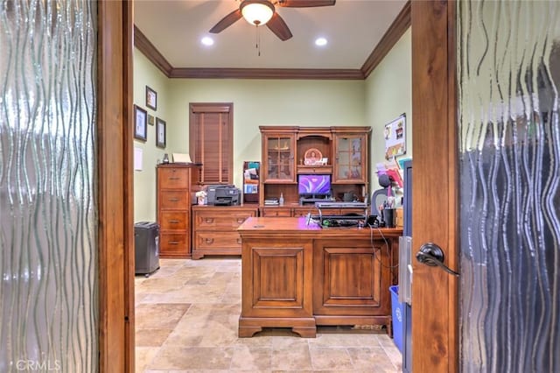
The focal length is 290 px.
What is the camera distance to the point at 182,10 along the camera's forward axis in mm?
3385

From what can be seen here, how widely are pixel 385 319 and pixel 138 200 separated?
351 centimetres

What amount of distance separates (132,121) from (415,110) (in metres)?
0.93

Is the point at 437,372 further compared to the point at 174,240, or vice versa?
the point at 174,240

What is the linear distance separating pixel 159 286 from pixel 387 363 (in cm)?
266

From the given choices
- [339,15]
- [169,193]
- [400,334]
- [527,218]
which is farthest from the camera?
[169,193]

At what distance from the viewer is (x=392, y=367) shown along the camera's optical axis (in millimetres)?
1937

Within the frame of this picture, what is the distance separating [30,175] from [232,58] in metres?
4.49

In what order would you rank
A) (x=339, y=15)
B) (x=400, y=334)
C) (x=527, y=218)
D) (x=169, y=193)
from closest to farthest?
(x=527, y=218) < (x=400, y=334) < (x=339, y=15) < (x=169, y=193)

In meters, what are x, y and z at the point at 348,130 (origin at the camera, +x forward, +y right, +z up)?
(4.79, 1.15, 0.95)

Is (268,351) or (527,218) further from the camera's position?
(268,351)

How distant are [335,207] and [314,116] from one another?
9.17 ft

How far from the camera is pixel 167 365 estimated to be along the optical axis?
6.43 feet

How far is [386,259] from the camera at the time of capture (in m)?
2.34

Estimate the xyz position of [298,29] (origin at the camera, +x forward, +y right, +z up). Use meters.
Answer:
(3.79, 0.25, 2.08)

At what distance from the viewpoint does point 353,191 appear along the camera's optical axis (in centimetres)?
512

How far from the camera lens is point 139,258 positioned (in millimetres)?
3799

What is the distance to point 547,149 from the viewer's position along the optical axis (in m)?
0.76

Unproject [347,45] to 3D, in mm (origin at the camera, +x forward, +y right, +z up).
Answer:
(4258, 1010, 2091)

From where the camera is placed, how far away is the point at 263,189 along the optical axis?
4887mm

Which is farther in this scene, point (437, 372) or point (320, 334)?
point (320, 334)

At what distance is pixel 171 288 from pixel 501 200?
3.45 m

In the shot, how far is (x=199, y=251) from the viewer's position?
4676mm
